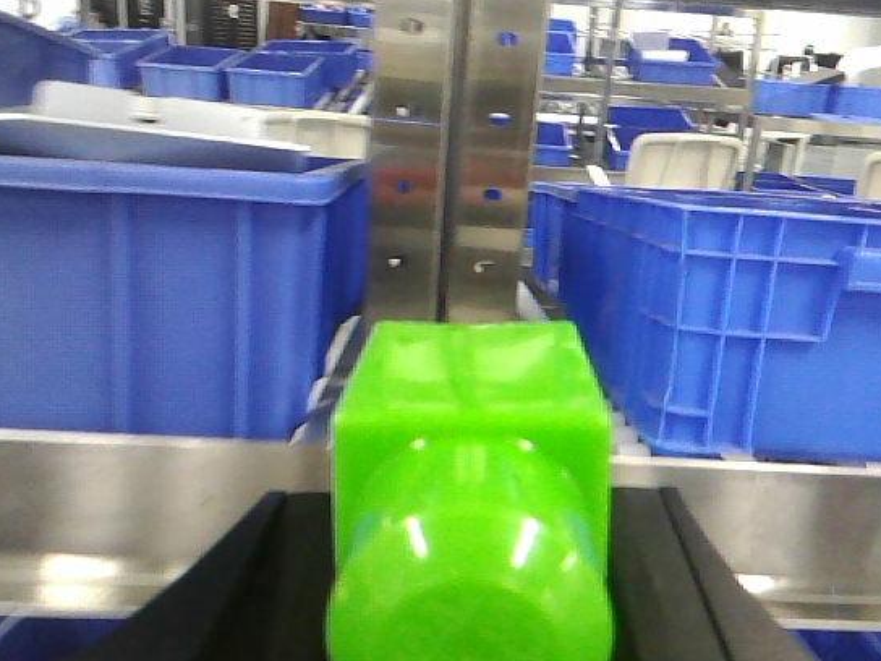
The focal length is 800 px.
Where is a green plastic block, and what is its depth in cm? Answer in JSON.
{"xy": [470, 618], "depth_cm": 7.5}
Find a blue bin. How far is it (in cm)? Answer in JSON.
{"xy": [140, 300], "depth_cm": 42.3}
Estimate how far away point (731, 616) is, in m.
0.081
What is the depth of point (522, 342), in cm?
10.7
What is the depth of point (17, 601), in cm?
42.1
